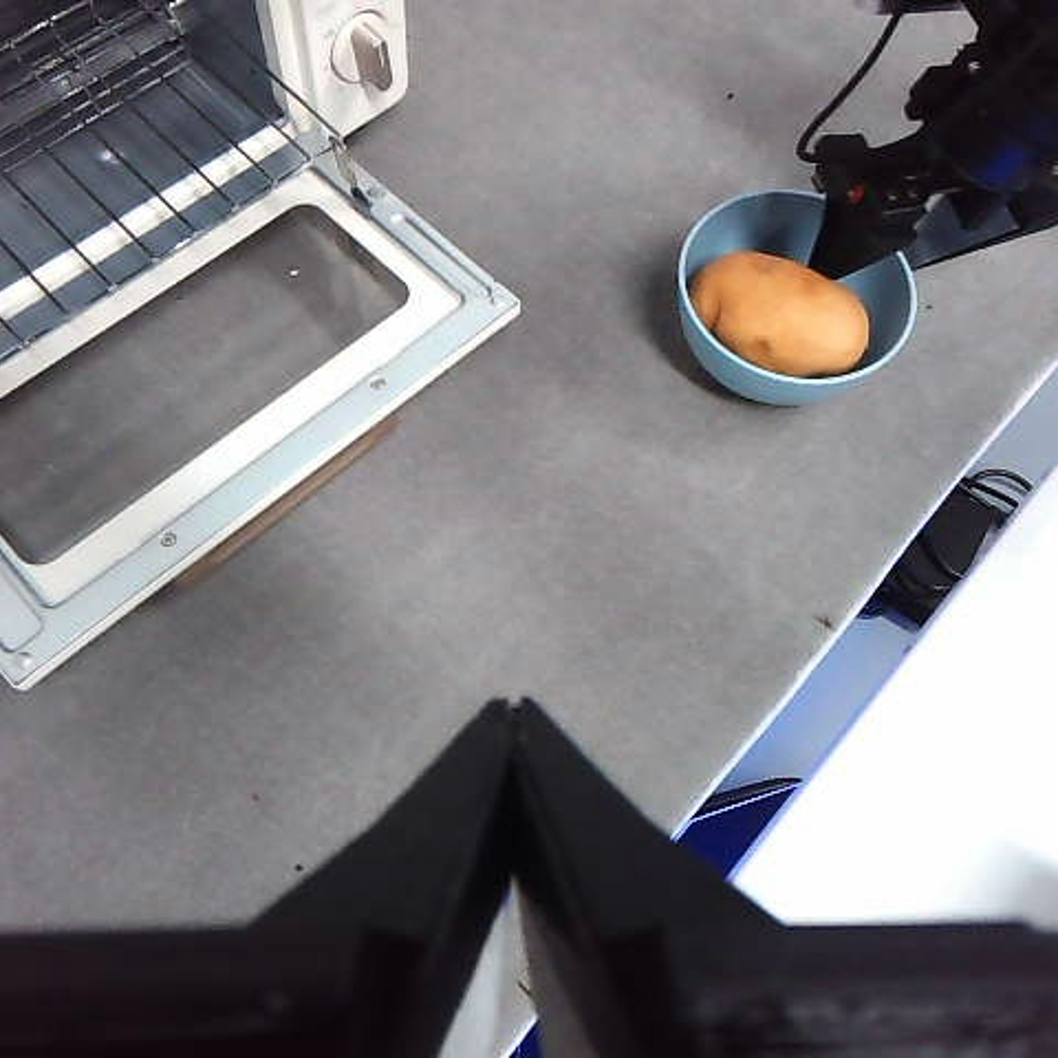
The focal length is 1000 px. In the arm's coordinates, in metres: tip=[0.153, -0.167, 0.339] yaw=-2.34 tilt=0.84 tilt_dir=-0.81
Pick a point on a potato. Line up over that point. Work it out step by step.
Potato: at (783, 311)
Going straight down, the gripper lands at: (488, 968)
Offset right in the image ≈ 0.146 m
Offset up in the image ≈ 0.296 m
Image right, in the arm's axes = (cos(yaw), sin(yaw)) = (cos(-2.34), sin(-2.34)) = (-0.696, -0.718)
Image up, in the arm's axes = (-sin(yaw), cos(yaw)) = (0.718, -0.696)
Move = offset right × image right + offset up × image up = 0.146 × (-0.696, -0.718) + 0.296 × (0.718, -0.696) = (0.111, -0.311) m
Target = tip + move = (0.153, -0.167) + (0.111, -0.311) = (0.264, -0.478) m
Distance to move = √(0.111² + (-0.311)²) = 0.330 m
Lined up already (within 0.02 m)? 0.330 ≥ 0.02, so no
